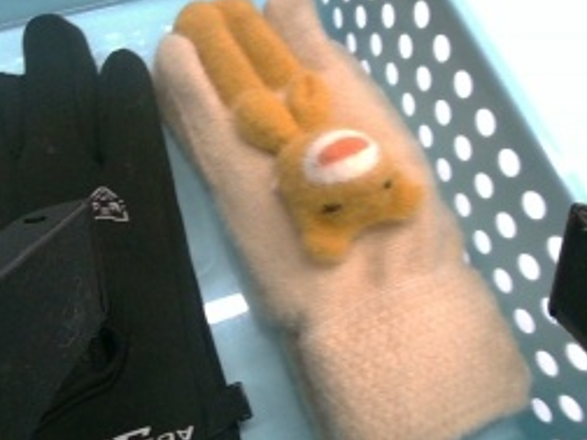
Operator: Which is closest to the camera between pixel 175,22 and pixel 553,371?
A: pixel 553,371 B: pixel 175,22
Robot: A: pixel 553,371
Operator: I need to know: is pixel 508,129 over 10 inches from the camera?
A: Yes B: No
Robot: B: No
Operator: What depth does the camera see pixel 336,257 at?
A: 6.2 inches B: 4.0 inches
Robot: A: 6.2 inches
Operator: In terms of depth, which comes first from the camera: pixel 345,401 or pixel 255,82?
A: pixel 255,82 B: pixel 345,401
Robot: B: pixel 345,401
